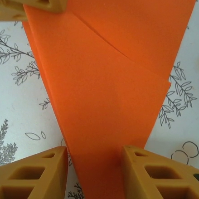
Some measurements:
In the tool frame, the paper seen at (x=106, y=95) is offset from the fingertips by 0.3 inches right, 1.1 inches up and 0.6 inches forward.
